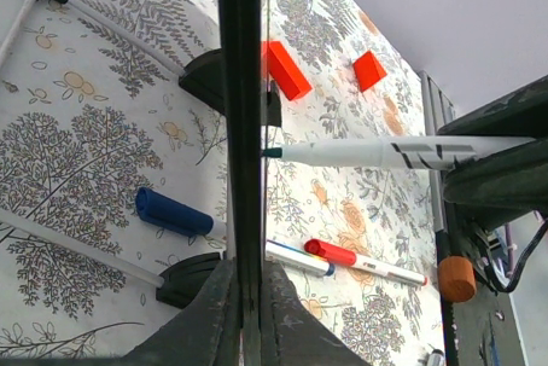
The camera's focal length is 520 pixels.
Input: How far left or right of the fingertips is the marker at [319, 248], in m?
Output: Estimate: 0.043 metres to the right.
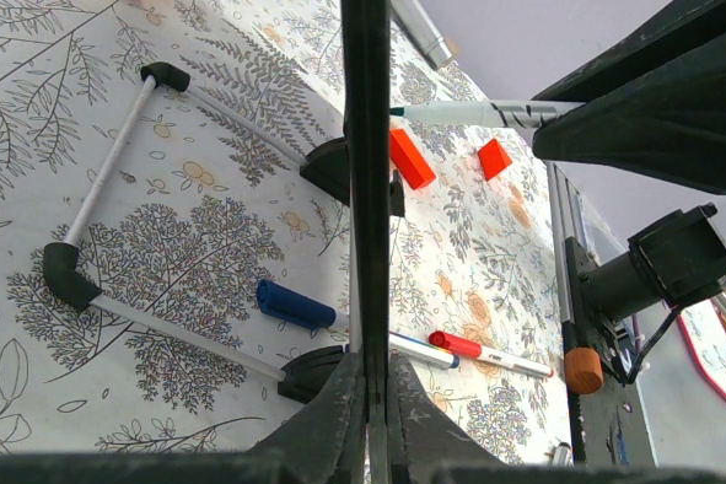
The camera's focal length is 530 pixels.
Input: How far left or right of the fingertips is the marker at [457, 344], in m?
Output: Estimate: 0.050 metres to the right.
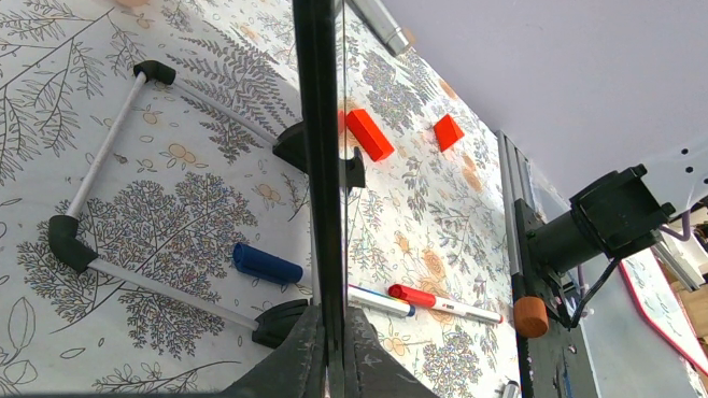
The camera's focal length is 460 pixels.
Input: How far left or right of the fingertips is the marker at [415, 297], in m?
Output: Estimate: 0.057 metres to the right.
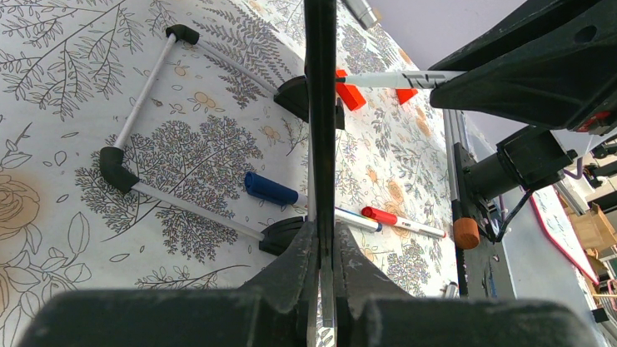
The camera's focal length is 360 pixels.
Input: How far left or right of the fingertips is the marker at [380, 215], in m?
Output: Estimate: 0.050 metres to the right.
